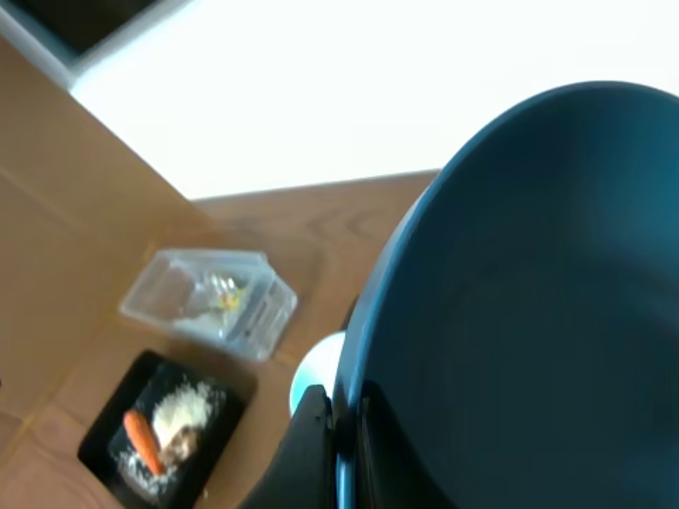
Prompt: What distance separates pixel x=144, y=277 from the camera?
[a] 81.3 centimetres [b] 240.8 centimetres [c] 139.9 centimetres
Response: [a]

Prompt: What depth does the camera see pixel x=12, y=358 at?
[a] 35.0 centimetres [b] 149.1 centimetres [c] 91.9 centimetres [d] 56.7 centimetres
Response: [c]

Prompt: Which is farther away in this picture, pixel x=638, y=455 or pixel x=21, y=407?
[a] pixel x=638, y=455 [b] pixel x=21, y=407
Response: [b]

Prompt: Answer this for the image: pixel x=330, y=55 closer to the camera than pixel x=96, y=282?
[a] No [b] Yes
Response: [b]

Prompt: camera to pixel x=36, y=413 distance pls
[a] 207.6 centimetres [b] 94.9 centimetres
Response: [b]

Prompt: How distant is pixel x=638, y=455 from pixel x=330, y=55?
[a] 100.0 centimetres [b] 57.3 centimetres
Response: [b]

